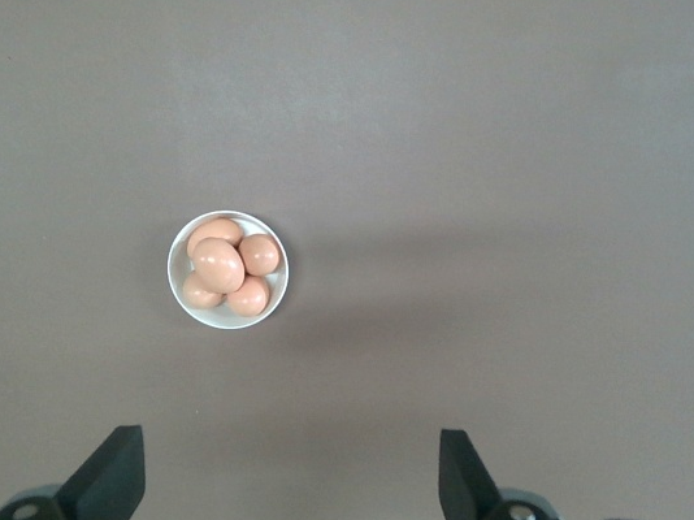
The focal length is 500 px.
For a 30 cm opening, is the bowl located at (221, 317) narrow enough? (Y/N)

Y.

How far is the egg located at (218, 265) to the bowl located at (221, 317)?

The egg located at (218, 265) and the bowl located at (221, 317) are 6.4 cm apart.

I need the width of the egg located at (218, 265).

The true width of the egg located at (218, 265) is 4.4 cm.

